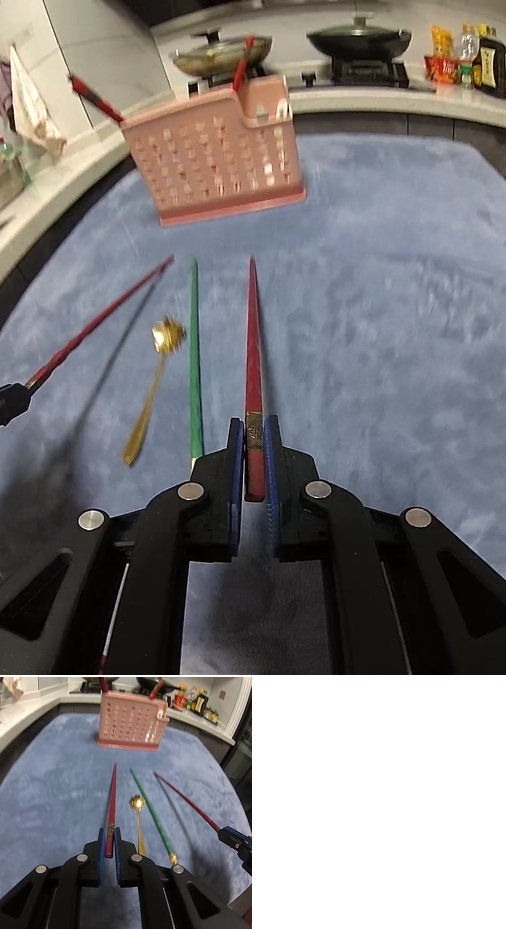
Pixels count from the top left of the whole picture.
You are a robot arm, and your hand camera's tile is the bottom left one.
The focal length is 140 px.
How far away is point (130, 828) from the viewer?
22.0 cm

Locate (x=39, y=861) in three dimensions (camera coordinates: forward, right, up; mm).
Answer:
(154, -123, -89)

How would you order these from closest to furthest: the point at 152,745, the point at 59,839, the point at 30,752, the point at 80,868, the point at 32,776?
1. the point at 80,868
2. the point at 59,839
3. the point at 32,776
4. the point at 30,752
5. the point at 152,745

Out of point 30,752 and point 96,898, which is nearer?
point 96,898

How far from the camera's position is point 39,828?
18.2 cm

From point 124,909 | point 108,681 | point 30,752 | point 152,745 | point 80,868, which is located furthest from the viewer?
point 108,681

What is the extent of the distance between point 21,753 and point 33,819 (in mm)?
329

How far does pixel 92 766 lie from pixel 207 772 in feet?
1.185

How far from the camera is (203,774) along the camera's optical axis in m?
0.371

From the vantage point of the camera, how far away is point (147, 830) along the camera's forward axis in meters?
0.224

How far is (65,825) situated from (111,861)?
9.0 cm

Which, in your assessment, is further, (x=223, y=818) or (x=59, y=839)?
(x=223, y=818)

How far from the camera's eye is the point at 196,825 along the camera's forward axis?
25.1 centimetres

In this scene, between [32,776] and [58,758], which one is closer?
[32,776]

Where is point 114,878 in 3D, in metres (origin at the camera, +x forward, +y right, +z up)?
(0.170, -0.013, -0.107)

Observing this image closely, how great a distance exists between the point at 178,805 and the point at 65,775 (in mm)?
246

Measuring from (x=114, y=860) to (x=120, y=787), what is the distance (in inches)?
5.55

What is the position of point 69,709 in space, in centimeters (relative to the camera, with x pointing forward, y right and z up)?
(59.3, -31.2, 54.0)

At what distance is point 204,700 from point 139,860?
130.3 centimetres

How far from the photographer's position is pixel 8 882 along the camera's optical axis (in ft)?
0.385

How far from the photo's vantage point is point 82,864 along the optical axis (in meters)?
0.069

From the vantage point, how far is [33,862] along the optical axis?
0.150m

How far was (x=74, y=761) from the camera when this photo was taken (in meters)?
0.283
